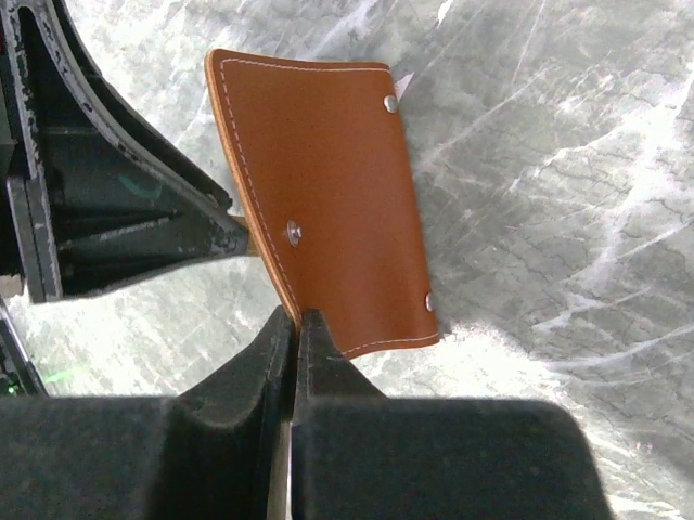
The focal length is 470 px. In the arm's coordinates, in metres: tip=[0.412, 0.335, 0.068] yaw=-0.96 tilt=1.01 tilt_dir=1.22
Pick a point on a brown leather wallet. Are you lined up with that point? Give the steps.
Brown leather wallet: pixel (307, 113)
Going straight down, the gripper lands at: (394, 293)
Gap right in the picture ≈ -0.003 m
Gap up in the picture ≈ 0.064 m
Picture right, in the arm's axes = (cos(yaw), sin(yaw)) = (cos(-0.96), sin(-0.96)) = (0.574, -0.819)
Picture up, in the arm's axes = (-sin(yaw), cos(yaw)) = (0.819, 0.574)
Move = gap right × picture right + gap up × picture up = -0.003 × (0.574, -0.819) + 0.064 × (0.819, 0.574) = (0.051, 0.039) m
New position = tip + move = (0.412, 0.335) + (0.051, 0.039) = (0.463, 0.374) m
Distance to move = √(0.051² + 0.039²) = 0.064 m
Lined up (within 0.02 m)? 0.064 ≥ 0.02, so no
